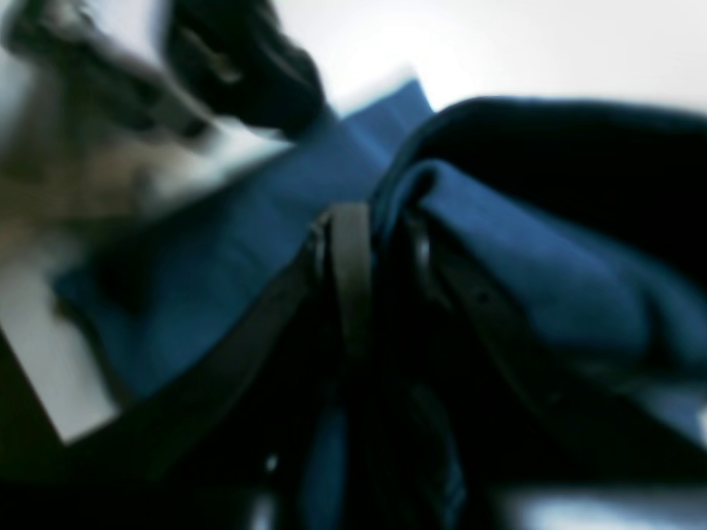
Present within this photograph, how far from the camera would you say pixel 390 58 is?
0.699ft

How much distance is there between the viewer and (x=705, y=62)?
0.250m

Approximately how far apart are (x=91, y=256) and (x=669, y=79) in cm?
34.8

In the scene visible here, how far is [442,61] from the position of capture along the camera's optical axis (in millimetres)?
217

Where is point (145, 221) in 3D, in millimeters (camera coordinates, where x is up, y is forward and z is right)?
(21, 202, -100)

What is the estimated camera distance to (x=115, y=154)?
201mm

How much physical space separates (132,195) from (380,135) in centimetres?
12.4

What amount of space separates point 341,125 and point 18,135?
0.147 metres

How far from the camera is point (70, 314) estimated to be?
195 millimetres

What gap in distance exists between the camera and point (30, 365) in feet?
0.633

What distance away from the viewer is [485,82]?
22.0 centimetres

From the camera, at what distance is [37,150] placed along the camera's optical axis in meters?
0.195

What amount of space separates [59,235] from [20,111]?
0.190 feet

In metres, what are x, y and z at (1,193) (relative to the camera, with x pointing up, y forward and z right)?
(0.033, 0.193, -0.158)

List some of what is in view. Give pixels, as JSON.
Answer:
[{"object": "T-shirt", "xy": [572, 295]}]
